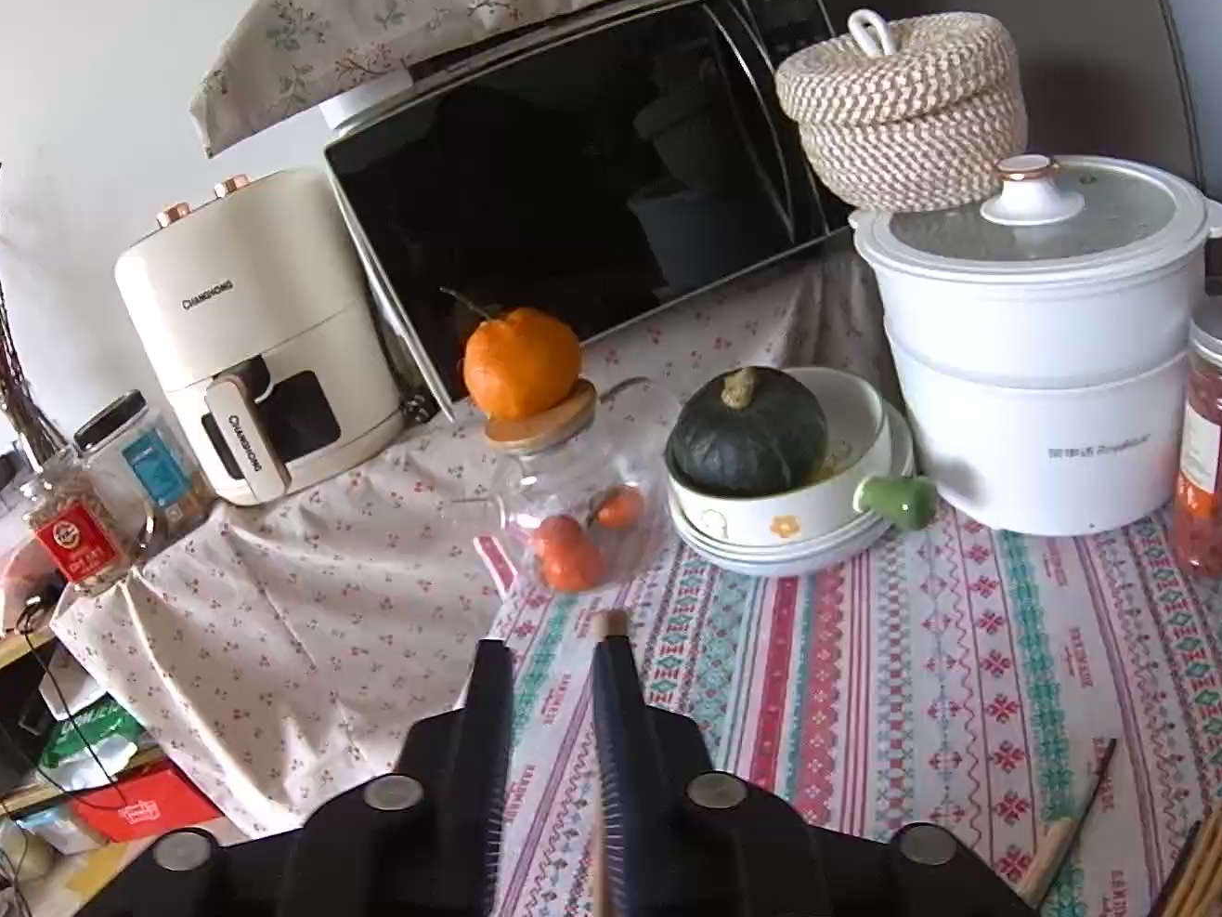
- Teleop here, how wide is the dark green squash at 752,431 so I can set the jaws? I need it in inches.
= 4.1
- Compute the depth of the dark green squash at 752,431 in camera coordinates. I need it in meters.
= 0.404
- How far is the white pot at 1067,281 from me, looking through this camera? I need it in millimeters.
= 240
